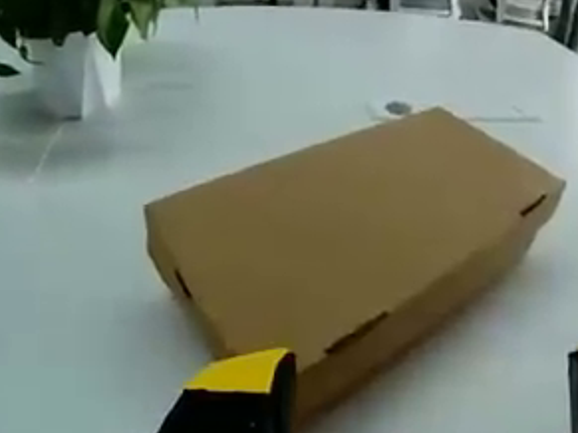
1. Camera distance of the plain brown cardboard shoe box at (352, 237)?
around 10.3 inches
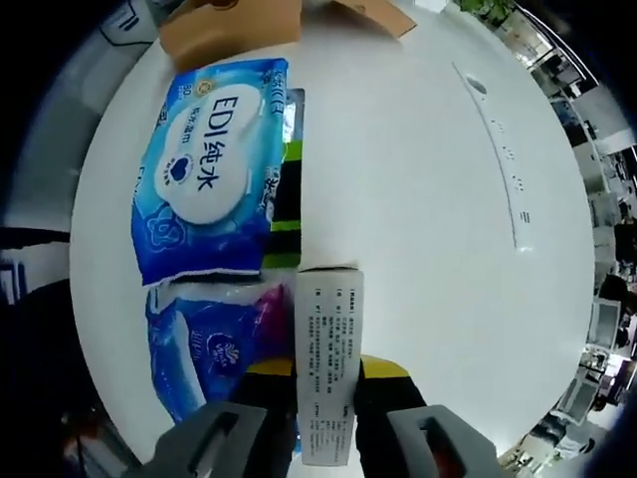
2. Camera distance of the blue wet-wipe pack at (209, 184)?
around 4.1 inches
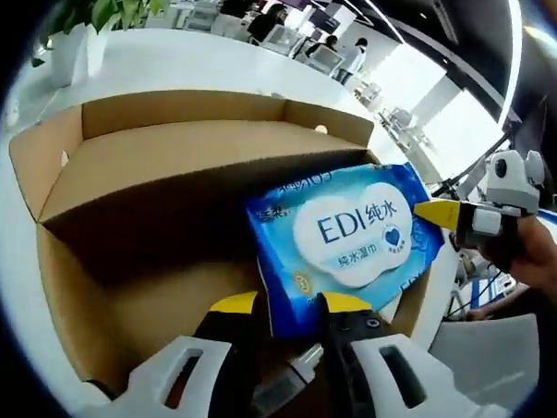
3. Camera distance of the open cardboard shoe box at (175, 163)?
around 3.6 inches
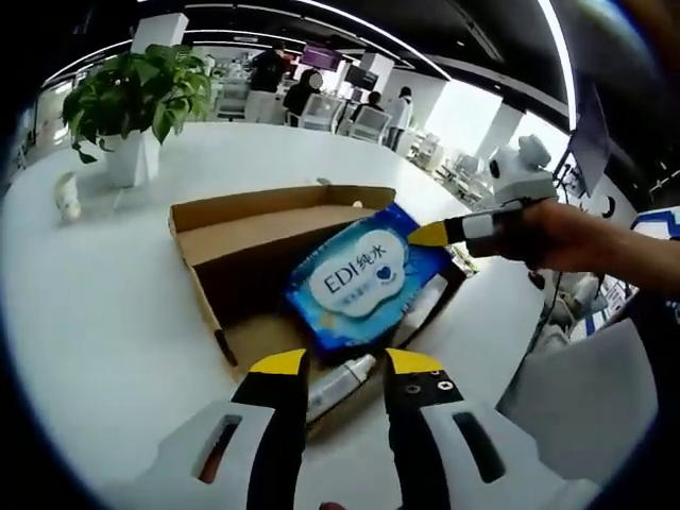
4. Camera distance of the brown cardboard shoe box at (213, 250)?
around 7.2 inches
